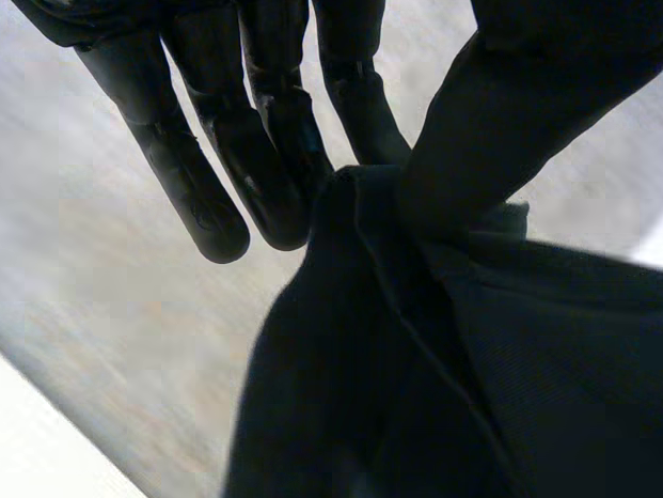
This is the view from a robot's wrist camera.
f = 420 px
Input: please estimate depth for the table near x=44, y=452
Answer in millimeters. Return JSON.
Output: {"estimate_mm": 637}
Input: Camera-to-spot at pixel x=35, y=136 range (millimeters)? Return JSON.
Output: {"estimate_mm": 772}
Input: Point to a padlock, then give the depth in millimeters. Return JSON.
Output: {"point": null, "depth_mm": null}
